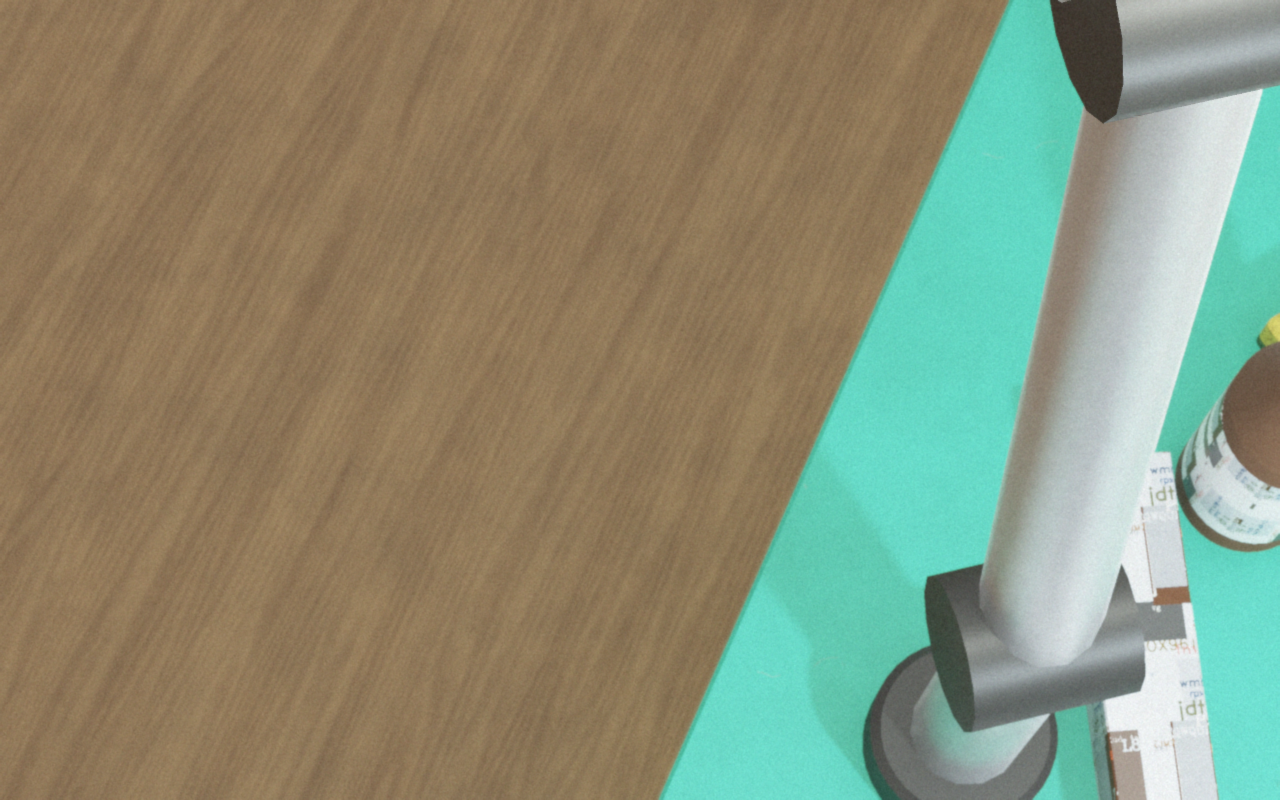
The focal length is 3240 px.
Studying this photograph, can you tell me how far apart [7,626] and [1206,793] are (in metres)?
1.13

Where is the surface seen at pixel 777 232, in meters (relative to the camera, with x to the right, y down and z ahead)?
(0.102, -0.124, 2.389)

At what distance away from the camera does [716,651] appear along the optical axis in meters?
2.29

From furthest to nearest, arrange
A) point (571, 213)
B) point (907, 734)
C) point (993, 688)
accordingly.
point (571, 213) → point (907, 734) → point (993, 688)

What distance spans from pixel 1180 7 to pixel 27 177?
1646 mm

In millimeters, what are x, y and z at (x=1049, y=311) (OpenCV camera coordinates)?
(126, -27, 996)

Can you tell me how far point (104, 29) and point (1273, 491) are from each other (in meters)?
1.29

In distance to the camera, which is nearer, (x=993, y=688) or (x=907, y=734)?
(x=993, y=688)

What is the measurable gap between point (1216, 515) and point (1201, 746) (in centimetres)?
10.4

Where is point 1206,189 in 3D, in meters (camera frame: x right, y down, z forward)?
(0.159, -0.059, 0.910)

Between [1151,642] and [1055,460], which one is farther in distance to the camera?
[1151,642]

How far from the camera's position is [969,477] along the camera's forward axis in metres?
1.43

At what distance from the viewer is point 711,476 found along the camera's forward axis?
2.33 meters

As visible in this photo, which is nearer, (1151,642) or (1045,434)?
(1045,434)

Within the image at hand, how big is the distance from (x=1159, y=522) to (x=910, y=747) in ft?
0.49

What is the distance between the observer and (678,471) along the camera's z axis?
7.632 ft

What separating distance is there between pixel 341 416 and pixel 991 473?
96.3 cm

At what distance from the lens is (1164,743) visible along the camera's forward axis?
136.4 cm

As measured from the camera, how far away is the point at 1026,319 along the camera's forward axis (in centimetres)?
145.9

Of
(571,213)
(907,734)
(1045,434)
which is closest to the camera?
(1045,434)

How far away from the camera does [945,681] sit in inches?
48.00

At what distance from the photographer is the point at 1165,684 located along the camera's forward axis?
1.37m

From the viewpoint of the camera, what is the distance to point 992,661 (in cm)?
117.4
